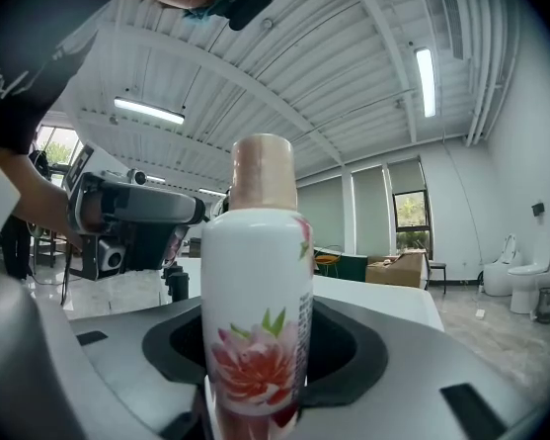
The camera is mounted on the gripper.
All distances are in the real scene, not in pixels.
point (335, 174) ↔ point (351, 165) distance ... 49 cm
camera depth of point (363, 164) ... 335 cm
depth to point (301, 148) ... 342 cm
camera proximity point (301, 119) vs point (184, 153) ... point (301, 119)
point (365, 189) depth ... 332 cm
